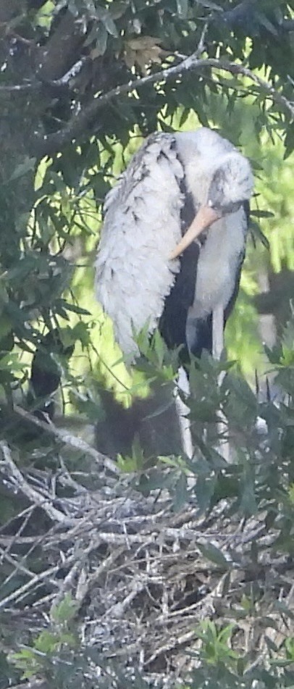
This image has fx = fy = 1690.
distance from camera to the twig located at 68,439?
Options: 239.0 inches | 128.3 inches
128.3 inches
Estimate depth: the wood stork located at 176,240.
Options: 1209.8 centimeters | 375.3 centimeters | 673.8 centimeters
375.3 centimeters
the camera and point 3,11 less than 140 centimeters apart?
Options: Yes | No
No
